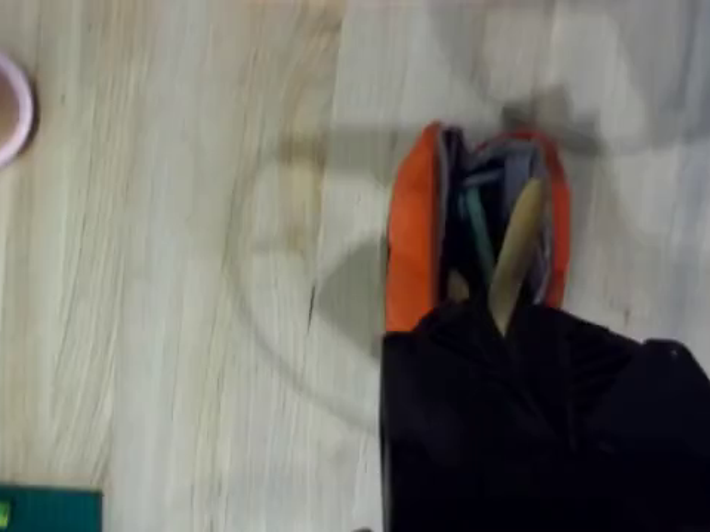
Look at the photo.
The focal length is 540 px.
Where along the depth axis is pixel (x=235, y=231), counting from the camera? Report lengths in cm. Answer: Pixel (x=235, y=231) sits about 38 centimetres away.
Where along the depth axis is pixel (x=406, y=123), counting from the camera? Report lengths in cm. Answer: Pixel (x=406, y=123) sits about 36 centimetres away.
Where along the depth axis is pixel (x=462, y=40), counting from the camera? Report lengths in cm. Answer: Pixel (x=462, y=40) sits about 35 centimetres away.
